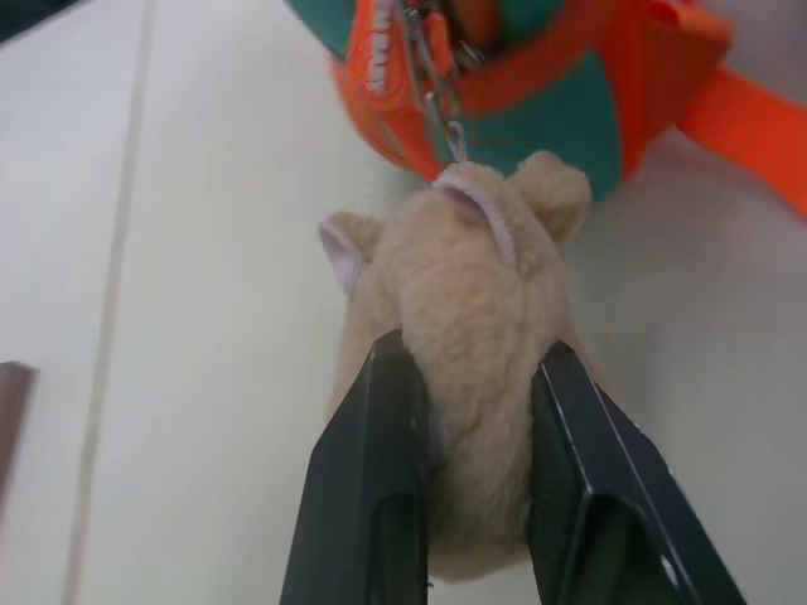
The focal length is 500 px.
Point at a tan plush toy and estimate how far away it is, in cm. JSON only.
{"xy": [467, 366], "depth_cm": 7.1}
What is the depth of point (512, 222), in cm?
8.3
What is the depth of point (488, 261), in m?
0.080
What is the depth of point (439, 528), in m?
0.069
